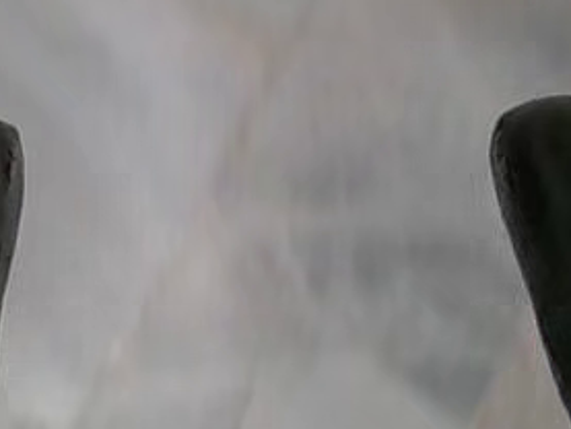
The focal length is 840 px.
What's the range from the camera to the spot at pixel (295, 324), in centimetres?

76.5 centimetres.

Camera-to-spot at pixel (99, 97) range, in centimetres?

67.3 centimetres.

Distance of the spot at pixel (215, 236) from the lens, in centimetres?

72.6 centimetres.

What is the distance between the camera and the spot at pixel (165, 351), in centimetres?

71.9 centimetres.

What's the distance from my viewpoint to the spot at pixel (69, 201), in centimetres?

67.9 centimetres.

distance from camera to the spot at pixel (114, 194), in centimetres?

69.1 centimetres.

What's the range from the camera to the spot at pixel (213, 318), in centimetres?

73.8 centimetres.

